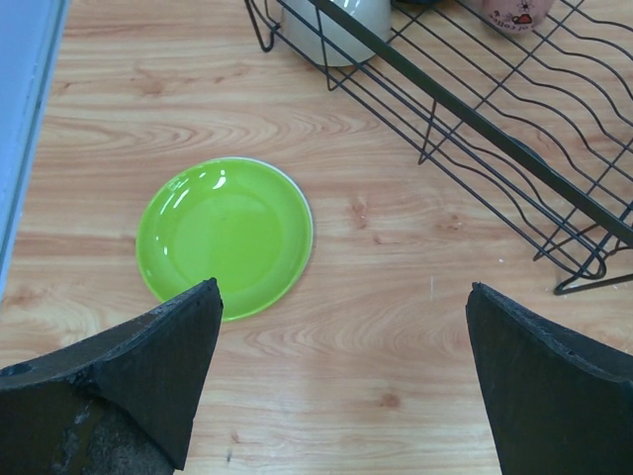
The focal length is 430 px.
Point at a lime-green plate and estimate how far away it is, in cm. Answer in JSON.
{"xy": [227, 223], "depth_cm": 39.5}
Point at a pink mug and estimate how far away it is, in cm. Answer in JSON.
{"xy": [519, 20], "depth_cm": 43.1}
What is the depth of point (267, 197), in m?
0.399
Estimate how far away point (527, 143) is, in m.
0.426
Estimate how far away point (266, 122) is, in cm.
43.6
